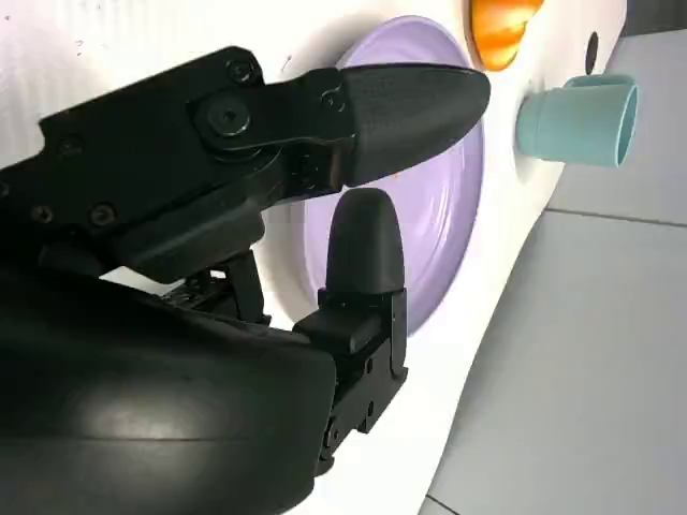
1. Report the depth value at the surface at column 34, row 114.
13.3 centimeters, roughly.
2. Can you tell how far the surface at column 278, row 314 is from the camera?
It's about 22.5 centimeters away.
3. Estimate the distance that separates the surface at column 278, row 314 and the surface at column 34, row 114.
About 13.6 centimeters.
